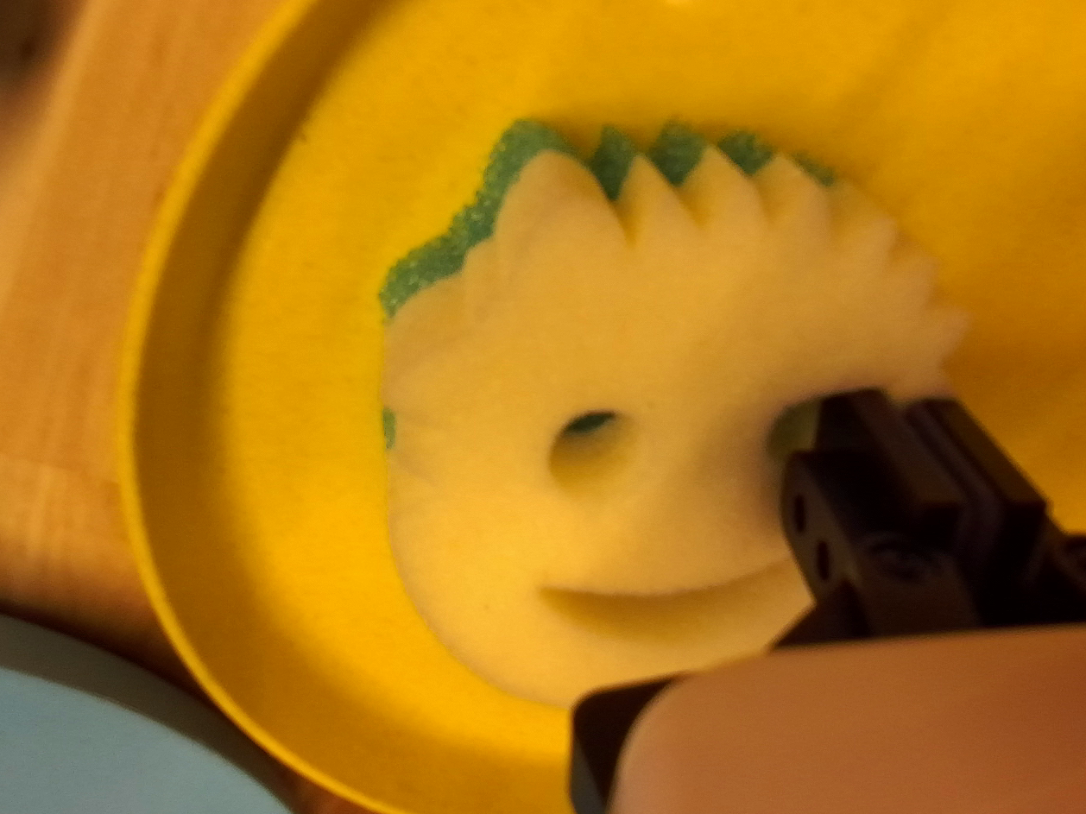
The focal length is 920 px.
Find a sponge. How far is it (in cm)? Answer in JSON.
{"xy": [666, 289], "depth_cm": 13.6}
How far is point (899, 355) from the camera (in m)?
0.147
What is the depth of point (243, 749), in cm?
20.3
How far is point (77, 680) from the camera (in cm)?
17.7
